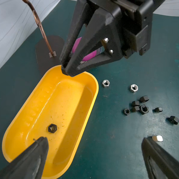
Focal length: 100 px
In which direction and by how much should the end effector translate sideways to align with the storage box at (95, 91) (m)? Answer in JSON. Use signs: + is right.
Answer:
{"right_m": 0.002}
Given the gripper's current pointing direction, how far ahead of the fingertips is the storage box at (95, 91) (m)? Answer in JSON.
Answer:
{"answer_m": 0.178}
